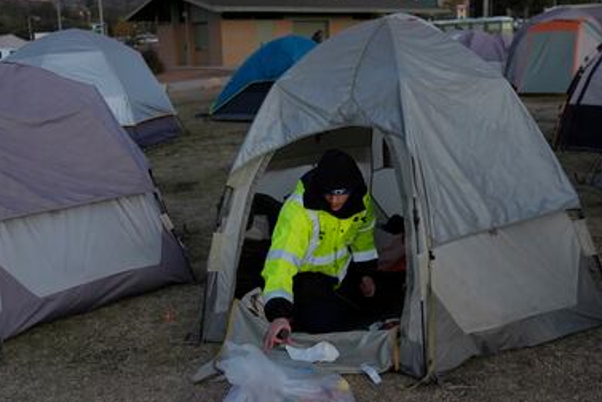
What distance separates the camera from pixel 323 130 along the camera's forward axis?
4.58 meters

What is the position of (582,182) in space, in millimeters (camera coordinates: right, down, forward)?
(3548, -229, 8696)

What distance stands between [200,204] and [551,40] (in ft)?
37.6

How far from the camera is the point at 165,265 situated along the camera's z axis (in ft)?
19.1

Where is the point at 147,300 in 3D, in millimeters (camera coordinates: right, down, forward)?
(-1181, 772, 5674)

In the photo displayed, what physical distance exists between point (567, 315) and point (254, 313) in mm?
2063

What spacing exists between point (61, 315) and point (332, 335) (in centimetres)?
213

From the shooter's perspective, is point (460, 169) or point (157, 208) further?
point (157, 208)

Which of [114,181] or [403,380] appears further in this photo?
[114,181]

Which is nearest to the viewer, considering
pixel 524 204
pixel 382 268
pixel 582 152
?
pixel 524 204

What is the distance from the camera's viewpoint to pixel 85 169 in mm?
5514

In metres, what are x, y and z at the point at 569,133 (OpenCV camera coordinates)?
(4.12, -1.04, 10.58)

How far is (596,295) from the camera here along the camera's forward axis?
4734mm

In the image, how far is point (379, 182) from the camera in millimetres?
6176

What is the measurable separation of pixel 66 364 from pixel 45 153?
1.58 meters

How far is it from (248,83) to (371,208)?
10.9m

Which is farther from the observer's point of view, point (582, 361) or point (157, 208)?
point (157, 208)

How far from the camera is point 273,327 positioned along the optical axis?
4041 millimetres

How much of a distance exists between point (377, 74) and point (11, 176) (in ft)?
8.58

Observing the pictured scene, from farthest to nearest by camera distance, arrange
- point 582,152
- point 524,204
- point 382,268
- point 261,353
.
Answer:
point 582,152 > point 382,268 > point 524,204 > point 261,353

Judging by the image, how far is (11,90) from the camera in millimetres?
5558

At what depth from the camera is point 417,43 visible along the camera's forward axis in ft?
15.7

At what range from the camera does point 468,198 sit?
429cm
